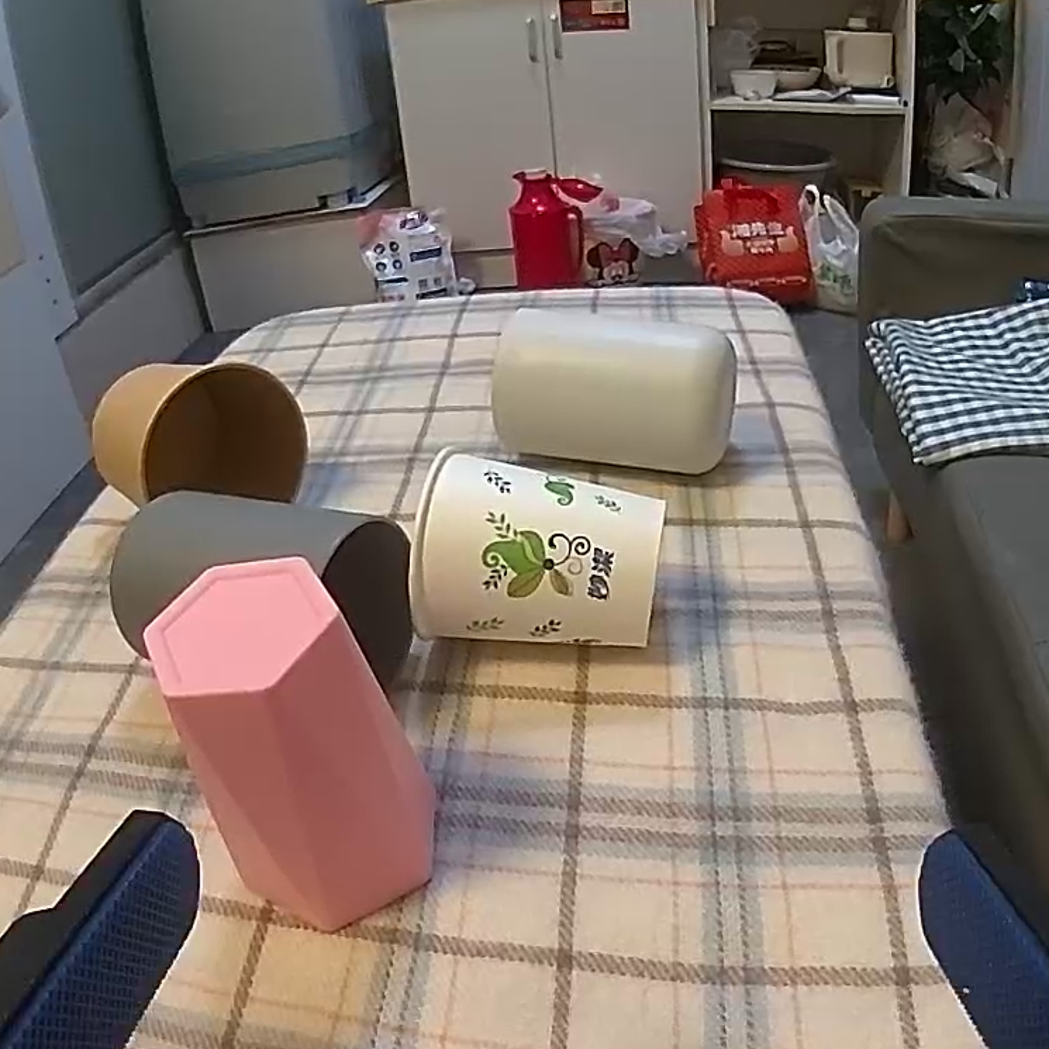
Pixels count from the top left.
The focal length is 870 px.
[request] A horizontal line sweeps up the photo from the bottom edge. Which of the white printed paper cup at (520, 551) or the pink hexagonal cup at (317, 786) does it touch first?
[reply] the pink hexagonal cup
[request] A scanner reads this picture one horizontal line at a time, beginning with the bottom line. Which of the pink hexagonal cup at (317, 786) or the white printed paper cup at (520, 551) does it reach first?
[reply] the pink hexagonal cup
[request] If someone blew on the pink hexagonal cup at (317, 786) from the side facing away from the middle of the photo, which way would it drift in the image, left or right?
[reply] right
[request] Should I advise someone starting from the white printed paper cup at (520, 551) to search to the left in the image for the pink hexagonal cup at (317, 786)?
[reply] yes
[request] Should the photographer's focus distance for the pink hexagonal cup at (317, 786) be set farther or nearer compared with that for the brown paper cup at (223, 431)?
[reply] nearer
